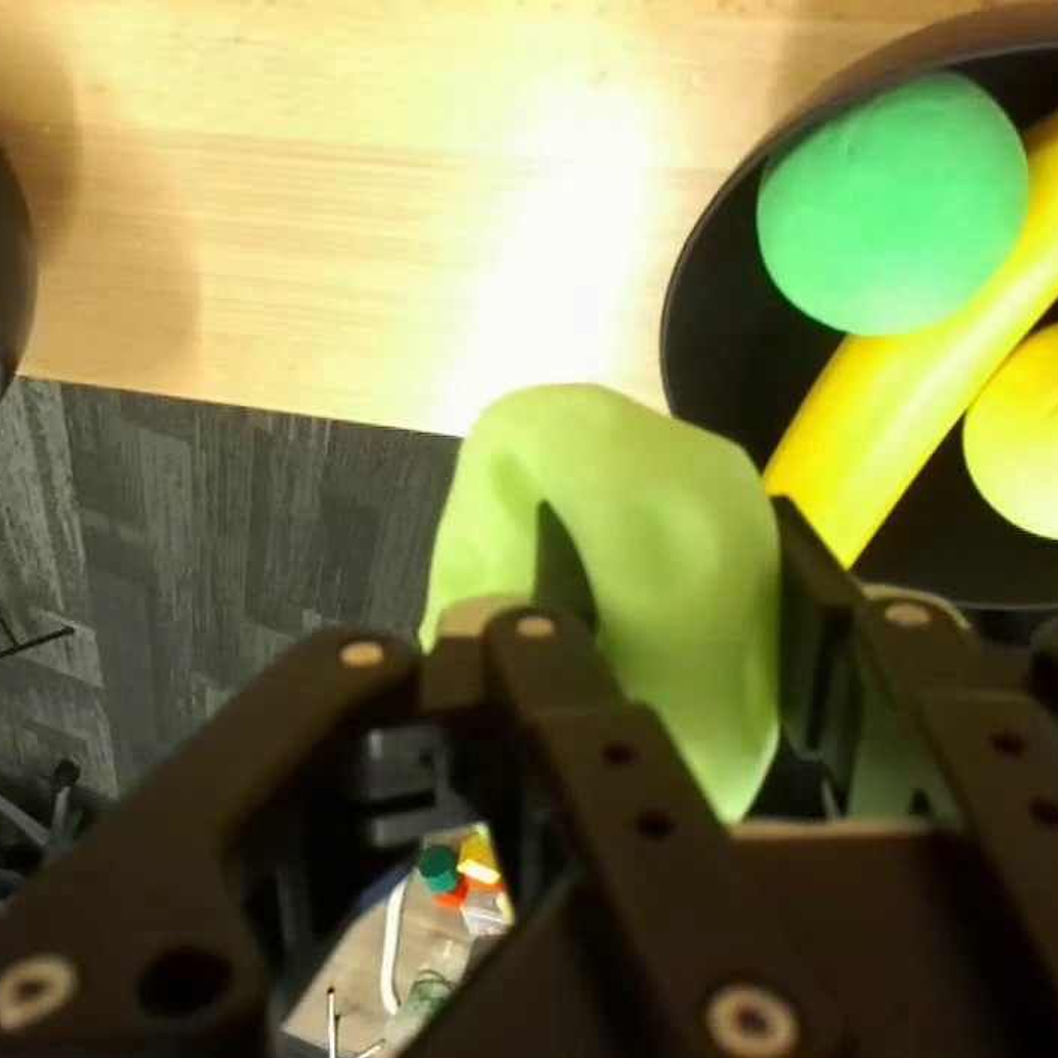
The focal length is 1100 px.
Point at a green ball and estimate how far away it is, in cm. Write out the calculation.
Position in the image: (891, 203)
Endpoints: (844, 115), (953, 311)
Span in pixels = √((953 - 844)² + (311 - 115)²) = 224 px
True span ≈ 5.4 cm
Depth = focal length × true span / span in pixels = 1100 × 5.4 / 224 = 26.5 cm
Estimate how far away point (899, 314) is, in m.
0.267
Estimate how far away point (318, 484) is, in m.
1.586
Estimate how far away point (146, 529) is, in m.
1.811
